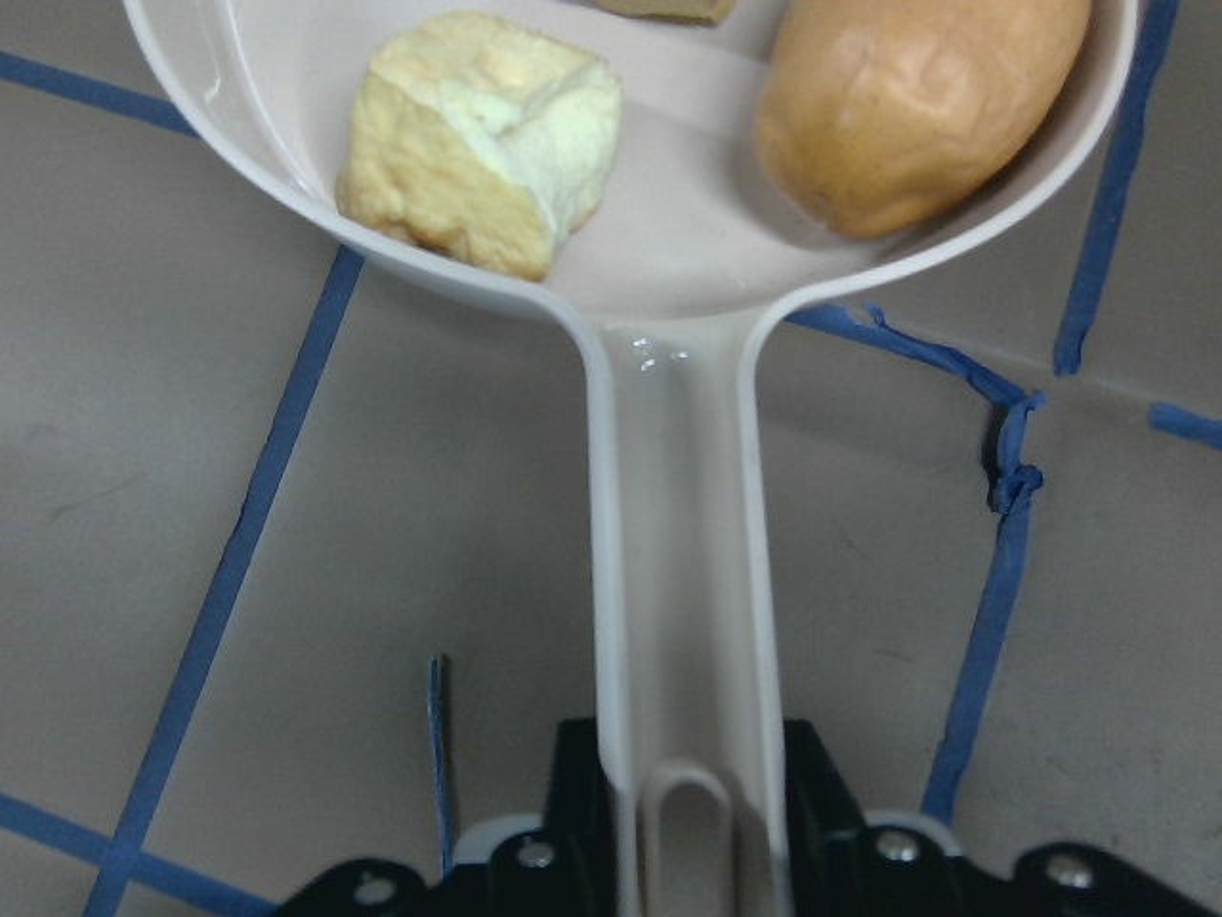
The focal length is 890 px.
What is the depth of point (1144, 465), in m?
0.282
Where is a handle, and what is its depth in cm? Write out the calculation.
Pixel: (690, 686)
Opposite edges: (596, 622), (769, 614)
Span in pixels = sqrt((769 - 596)^2 + (622 - 614)^2) = 173 px
True span ≈ 2.9 cm
Distance from the camera = focal length * true span / span in pixels = 890 * 2.9 / 173 = 14.9 cm
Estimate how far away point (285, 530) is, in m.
0.289
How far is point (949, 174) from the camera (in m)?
0.227
